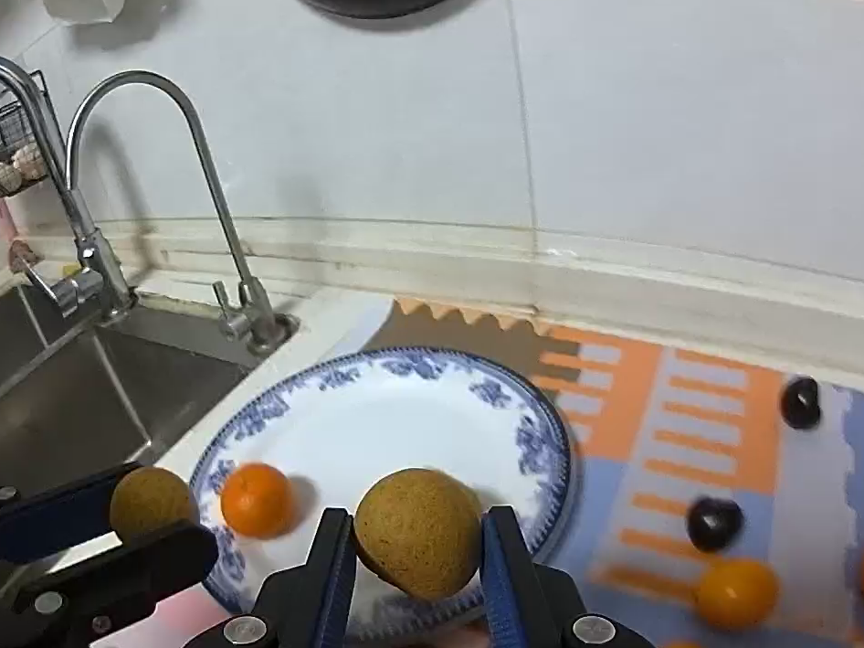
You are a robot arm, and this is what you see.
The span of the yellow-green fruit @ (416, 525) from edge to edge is 25 millimeters.
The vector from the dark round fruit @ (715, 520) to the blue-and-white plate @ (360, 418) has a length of 217 millimeters.
